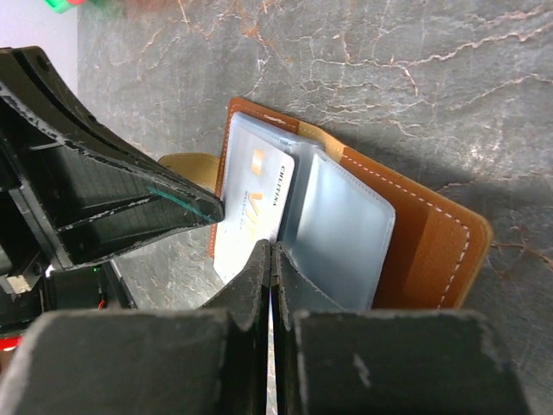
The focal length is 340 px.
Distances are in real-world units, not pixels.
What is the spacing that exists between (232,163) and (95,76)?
0.373 m

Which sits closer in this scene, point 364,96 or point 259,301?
point 259,301

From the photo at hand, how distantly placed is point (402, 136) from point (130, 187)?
0.416 feet

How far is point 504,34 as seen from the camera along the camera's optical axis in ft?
0.303

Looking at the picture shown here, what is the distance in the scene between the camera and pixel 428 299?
9.8 cm

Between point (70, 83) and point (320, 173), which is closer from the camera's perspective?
point (320, 173)

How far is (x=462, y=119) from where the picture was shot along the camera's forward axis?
0.103 m

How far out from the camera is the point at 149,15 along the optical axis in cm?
28.8

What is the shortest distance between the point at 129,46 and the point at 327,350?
0.377 m

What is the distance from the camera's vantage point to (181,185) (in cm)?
17.3

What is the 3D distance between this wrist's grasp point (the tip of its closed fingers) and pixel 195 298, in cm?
13.5

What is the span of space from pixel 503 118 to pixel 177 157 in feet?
0.551

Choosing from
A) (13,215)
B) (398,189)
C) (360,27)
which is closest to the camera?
(398,189)

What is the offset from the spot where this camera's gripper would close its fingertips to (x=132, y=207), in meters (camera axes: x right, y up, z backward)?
(-0.071, 0.018, -0.023)

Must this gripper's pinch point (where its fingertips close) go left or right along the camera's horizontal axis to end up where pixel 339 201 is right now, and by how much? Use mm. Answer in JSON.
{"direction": "right", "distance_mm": 25}

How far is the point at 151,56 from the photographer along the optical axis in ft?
0.951

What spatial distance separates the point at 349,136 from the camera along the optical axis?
0.136 metres

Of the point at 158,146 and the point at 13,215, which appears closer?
the point at 13,215

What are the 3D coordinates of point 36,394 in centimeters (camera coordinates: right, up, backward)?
(-2.1, -1.6, -2.9)

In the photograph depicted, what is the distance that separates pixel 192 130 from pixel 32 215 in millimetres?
119

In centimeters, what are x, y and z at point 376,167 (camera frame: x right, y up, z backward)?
(3.4, 1.4, -11.2)

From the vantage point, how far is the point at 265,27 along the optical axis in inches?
6.69

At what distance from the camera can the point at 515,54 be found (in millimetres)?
91

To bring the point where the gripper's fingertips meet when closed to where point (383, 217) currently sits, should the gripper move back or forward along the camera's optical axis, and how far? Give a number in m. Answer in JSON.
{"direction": "back", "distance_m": 0.045}

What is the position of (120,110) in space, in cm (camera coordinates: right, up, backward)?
(-17.1, 10.9, -37.2)

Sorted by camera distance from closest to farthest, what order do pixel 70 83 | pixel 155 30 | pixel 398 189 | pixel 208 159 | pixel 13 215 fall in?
pixel 398 189, pixel 13 215, pixel 208 159, pixel 155 30, pixel 70 83
